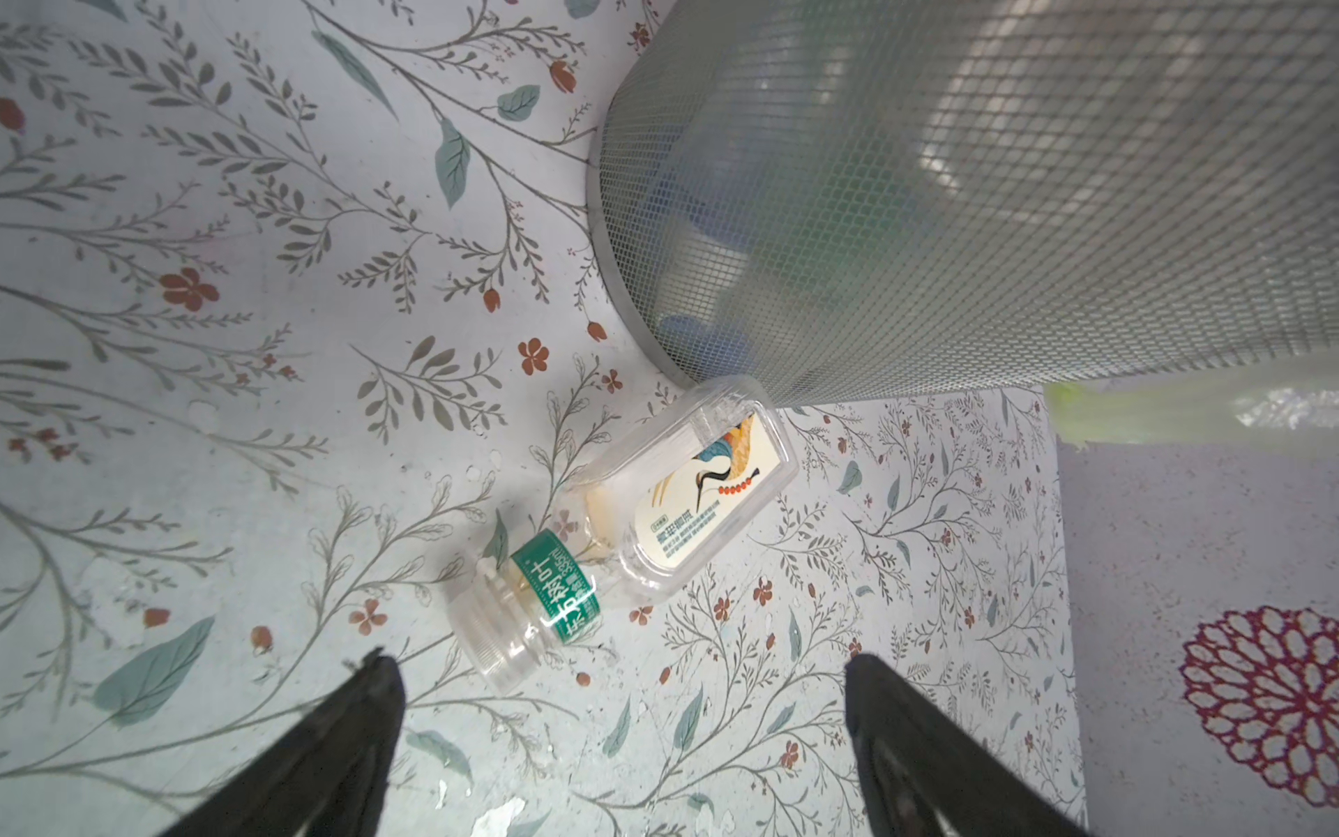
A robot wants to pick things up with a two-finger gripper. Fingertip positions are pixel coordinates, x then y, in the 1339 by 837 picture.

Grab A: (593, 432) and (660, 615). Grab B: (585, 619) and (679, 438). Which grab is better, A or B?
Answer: A

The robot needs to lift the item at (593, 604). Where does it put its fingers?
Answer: [[585, 434], [683, 601]]

